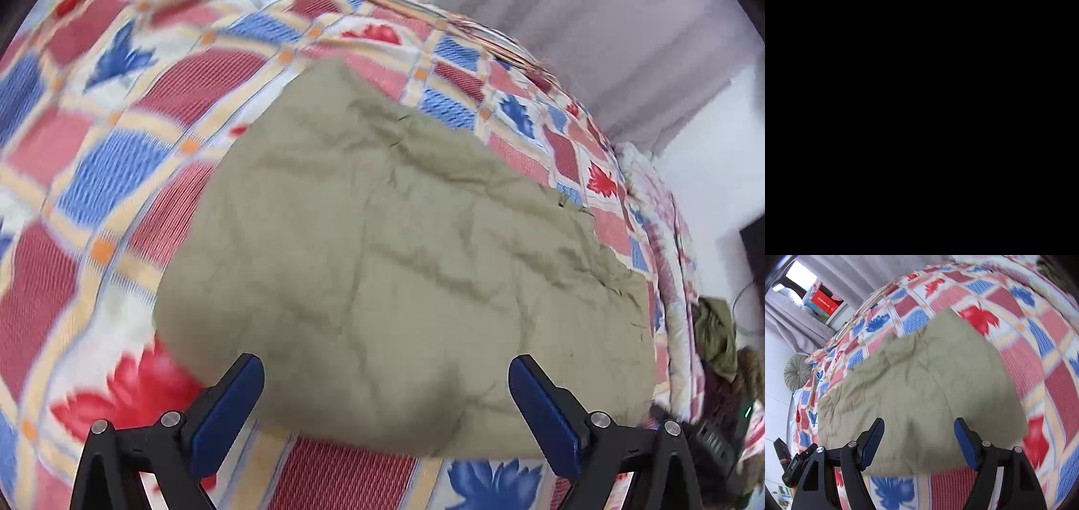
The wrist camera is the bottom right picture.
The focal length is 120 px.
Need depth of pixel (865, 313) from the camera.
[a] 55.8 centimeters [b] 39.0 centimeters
[a] 55.8 centimeters
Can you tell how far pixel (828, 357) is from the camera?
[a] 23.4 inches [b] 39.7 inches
[a] 23.4 inches
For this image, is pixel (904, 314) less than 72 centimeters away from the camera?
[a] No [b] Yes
[b] Yes
